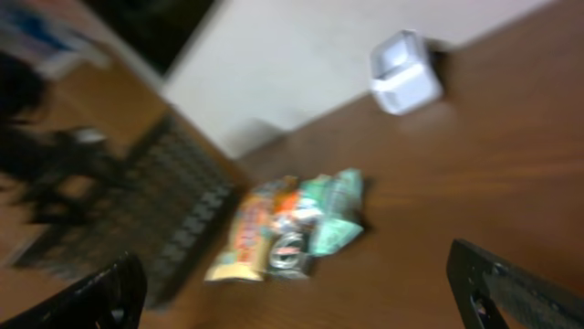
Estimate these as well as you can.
Question: So how far away from us is the point at <112, 110> in this picture? Measure in cm. Digits only.
Answer: 96.2

Question: what depth is the white barcode scanner at <403, 73> at
Measure in cm. Digits only.
Answer: 45.1

Question: closer one? the point at <231, 313> / the point at <431, 280>
Answer: point at <431, 280>

Question: Quick one: how much further out is the point at <183, 16> than the point at <479, 131>? Measure in cm. Digits only.
Answer: 45.5

Question: I need to know if the point at <293, 223> is closer than 20 centimetres to the camera.
Answer: no

Question: What's the range from the camera to the point at <567, 214>? Measure in cm. Digits only.
Answer: 22.3

